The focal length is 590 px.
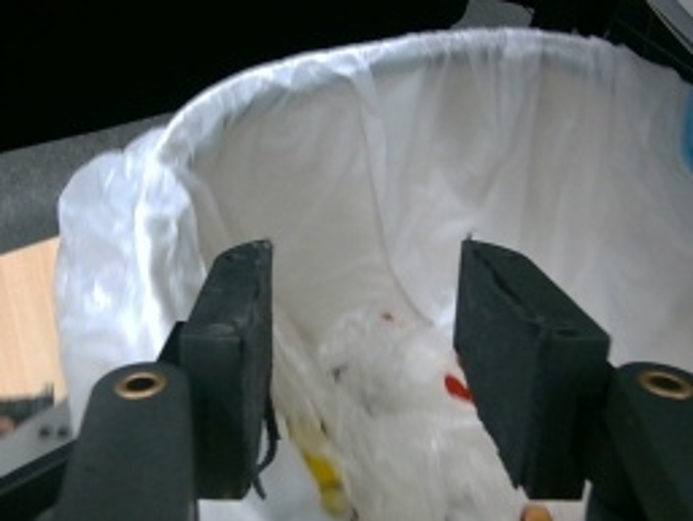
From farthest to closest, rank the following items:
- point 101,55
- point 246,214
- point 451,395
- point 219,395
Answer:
point 101,55 > point 451,395 > point 246,214 > point 219,395

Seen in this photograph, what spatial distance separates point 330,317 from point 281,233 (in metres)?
0.08

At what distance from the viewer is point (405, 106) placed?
24.5 centimetres

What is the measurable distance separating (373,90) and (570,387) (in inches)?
7.09

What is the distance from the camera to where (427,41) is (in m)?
0.23

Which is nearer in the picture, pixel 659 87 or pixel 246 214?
pixel 659 87

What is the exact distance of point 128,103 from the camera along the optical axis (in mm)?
1126

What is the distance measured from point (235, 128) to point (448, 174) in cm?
11.8

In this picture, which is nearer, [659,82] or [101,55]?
[659,82]

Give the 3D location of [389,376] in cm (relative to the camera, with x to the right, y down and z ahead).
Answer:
(2.4, 6.6, 33.6)

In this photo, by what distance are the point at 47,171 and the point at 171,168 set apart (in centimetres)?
127.2

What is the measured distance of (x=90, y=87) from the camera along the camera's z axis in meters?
1.06

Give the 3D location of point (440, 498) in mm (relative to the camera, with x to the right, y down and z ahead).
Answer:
(47, 118, 297)

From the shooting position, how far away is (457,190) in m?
0.30

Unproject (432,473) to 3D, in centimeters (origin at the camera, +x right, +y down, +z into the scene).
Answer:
(4.3, 10.8, 30.3)

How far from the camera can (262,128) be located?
8.75 inches

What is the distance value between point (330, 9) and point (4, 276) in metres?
0.95

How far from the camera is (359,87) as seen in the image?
0.23 meters

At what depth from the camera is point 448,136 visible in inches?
10.39

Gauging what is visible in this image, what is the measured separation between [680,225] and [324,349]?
195 millimetres

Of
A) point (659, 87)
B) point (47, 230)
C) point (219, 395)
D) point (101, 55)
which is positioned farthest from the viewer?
point (47, 230)

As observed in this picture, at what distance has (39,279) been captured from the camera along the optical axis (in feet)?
1.40
